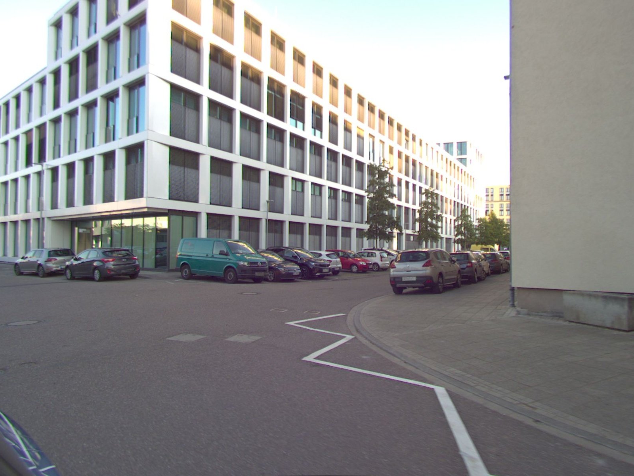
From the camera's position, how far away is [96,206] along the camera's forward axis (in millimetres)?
24034

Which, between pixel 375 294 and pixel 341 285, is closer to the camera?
pixel 375 294

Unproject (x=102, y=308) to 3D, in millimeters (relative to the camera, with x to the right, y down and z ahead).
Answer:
(-5072, 1616, 9502)

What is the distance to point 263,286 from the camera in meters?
16.0

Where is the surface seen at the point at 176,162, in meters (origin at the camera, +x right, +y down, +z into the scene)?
(-7.90, -4.17, 22.56)

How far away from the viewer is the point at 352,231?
129 feet

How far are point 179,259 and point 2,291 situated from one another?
261 inches

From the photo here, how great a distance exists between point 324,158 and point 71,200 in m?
19.4

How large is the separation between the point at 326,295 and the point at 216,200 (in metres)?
13.7

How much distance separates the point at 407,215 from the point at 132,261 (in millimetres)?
39925

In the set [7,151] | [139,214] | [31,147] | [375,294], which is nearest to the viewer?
[375,294]

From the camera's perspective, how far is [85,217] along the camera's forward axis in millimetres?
25471

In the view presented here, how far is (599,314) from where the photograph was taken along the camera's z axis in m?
7.19

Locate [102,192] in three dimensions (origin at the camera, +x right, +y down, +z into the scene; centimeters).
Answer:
(-1289, -267, 2420)

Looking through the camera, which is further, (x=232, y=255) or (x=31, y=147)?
(x=31, y=147)

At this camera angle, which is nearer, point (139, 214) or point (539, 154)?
point (539, 154)

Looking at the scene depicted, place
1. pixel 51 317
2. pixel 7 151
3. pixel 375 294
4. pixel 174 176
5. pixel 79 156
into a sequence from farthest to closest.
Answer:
pixel 7 151
pixel 79 156
pixel 174 176
pixel 375 294
pixel 51 317

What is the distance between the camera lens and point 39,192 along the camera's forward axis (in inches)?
1214

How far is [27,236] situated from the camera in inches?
1279

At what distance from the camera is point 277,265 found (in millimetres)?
19221

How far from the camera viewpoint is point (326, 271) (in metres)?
21.2

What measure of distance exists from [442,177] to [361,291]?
56.0 metres

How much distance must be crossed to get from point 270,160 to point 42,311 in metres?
21.4
